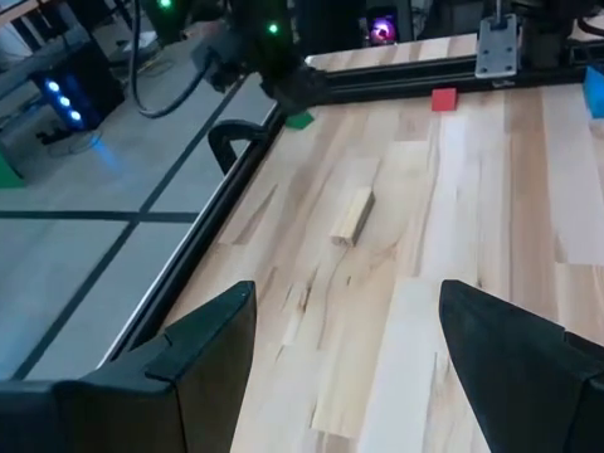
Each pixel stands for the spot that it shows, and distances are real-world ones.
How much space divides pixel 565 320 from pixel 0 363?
208.3 cm

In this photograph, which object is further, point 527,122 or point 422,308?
point 527,122

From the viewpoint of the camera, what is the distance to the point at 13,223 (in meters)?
2.551

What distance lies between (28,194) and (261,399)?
10.096ft

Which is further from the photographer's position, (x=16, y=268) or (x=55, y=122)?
(x=55, y=122)

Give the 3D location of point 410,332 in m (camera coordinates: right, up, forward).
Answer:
(0.091, -0.089, 0.337)

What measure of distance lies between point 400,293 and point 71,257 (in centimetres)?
216.7

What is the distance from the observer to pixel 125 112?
331.9 cm

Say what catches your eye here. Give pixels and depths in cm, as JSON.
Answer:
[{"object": "tan block", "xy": [352, 214], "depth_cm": 44.1}]

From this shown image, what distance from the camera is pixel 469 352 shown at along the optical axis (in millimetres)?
89

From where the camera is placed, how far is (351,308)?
1.219 feet

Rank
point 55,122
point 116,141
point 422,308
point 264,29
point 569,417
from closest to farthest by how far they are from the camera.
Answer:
point 569,417 < point 422,308 < point 264,29 < point 116,141 < point 55,122

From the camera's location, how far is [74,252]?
2.130m

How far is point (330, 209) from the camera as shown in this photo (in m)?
0.476

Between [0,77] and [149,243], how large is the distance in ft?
6.819

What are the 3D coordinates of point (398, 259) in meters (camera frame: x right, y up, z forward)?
(0.094, -0.032, 0.395)

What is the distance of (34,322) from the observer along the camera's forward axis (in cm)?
182.9

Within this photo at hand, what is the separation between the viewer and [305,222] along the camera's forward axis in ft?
1.550
